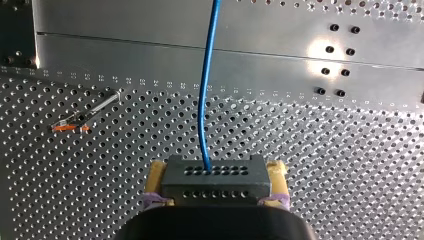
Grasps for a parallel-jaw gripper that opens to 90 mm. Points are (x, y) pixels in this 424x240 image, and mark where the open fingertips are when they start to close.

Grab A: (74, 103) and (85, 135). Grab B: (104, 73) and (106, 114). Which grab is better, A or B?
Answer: A

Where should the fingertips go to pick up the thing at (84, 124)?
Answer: [[70, 93], [87, 144]]

